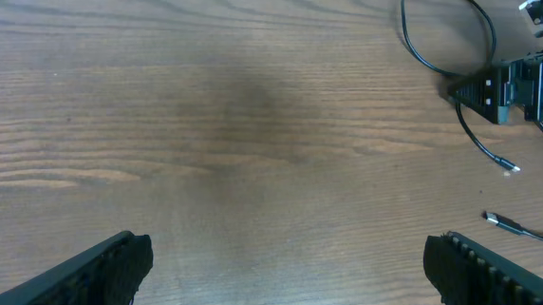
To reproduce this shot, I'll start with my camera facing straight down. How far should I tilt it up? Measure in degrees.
19°
